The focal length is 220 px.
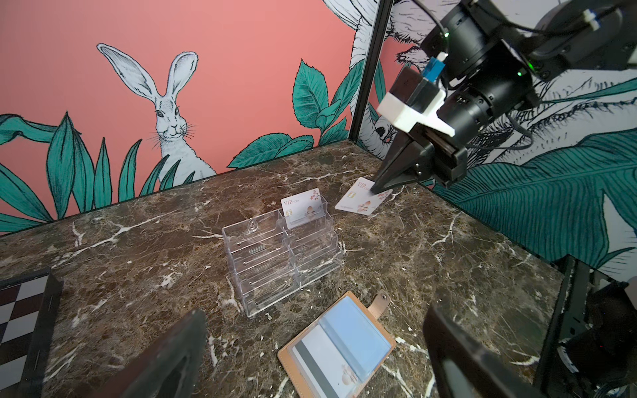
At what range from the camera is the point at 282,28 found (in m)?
0.583

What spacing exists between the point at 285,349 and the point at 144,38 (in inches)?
22.66

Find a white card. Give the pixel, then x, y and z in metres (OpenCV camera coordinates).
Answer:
(360, 203), at (0.069, 0.014, 0.316)

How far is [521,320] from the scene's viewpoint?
0.417 m

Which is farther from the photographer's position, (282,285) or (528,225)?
(528,225)

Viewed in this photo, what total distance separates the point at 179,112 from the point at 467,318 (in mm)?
722

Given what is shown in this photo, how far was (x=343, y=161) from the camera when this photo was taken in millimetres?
779

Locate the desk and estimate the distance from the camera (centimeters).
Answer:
(137, 268), 39.6 centimeters

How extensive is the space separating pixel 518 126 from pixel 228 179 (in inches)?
25.61

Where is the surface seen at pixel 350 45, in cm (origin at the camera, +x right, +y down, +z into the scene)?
(12.9, -45.7, 74.5)

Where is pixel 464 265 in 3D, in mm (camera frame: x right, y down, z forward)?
(344, 153, 501)

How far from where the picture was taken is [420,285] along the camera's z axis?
44.7cm

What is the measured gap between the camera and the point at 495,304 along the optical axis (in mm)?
434

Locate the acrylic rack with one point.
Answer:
(262, 262)

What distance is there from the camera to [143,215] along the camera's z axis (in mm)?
487

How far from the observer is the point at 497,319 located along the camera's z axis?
413 millimetres

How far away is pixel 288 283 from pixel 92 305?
0.303 m

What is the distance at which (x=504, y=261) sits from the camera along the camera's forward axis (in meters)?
0.523

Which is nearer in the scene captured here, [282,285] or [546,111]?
[282,285]

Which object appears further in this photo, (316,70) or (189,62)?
(316,70)
